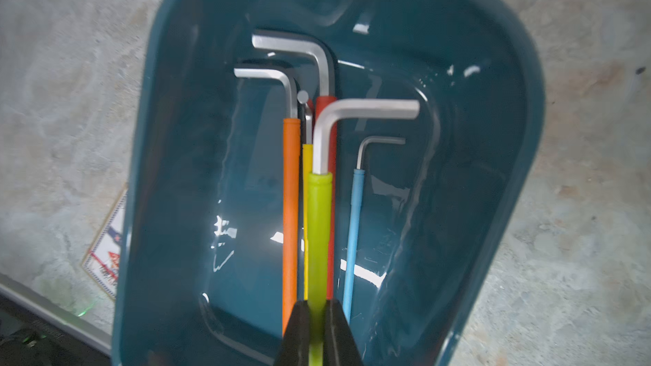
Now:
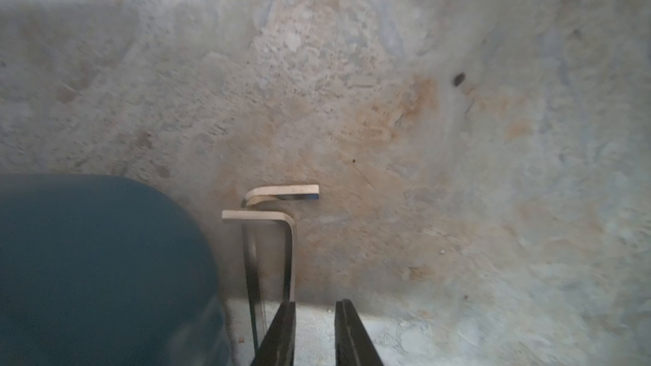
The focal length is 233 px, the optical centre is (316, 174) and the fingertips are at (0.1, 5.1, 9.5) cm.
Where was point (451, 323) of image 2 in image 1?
[576, 234]
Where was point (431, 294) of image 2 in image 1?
[570, 209]
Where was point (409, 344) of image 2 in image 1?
[539, 243]
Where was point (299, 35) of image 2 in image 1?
[551, 17]
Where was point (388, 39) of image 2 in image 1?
[605, 35]
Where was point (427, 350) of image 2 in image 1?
[551, 251]
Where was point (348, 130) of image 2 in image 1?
[557, 82]
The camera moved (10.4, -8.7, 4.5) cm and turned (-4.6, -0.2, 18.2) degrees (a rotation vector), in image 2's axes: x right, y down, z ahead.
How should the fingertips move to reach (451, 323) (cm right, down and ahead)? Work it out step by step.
In image 1: (576, 234)
Lens distortion: small
Corrected for the turn = (576, 234) rotated by (4.6, 0.2, -18.2) degrees = (580, 131)
Parallax in y = 131 − 323 = -192 px
Pixels from centre = 131 − 174 = -43 px
Depth = (focal length × move down − pixels from centre × move ahead) ÷ parallax = (233 × (-8.7) − (-43) × 4.5) ÷ (-192) = (-2027.1 − (-193.5)) ÷ (-192) = -1833.6 ÷ (-192) = 9.5 cm
Right of the camera ≈ 5.6 cm
Down from the camera ≈ 5.7 cm
From the fingertips = (right, down, depth) − fingertips = (5.6, 5.7, 9.5) − (0.1, 5.1, 9.5) = (5.5, 0.6, 0.0) cm
If I closed now, would that point be between the fingertips? no
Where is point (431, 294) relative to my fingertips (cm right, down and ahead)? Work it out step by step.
In image 1: (570, 209)
Lens distortion: small
Corrected for the turn = (570, 209) rotated by (4.6, 0.2, -18.2) degrees = (568, 109)
Parallax in y = 109 − 294 = -185 px
Pixels from centre = 109 − 174 = -65 px
Depth = (focal length × move down − pixels from centre × move ahead) ÷ parallax = (233 × (-8.7) − (-65) × 4.5) ÷ (-185) = (-2027.1 − (-292.5)) ÷ (-185) = -1734.6 ÷ (-185) = 9.4 cm
Right of the camera ≈ 4.7 cm
Down from the camera ≈ 4.5 cm
From the fingertips = (right, down, depth) − fingertips = (4.7, 4.5, 9.4) − (0.1, 5.1, 9.5) = (4.6, -0.6, -0.1) cm
If I closed now, would that point be between the fingertips? maybe
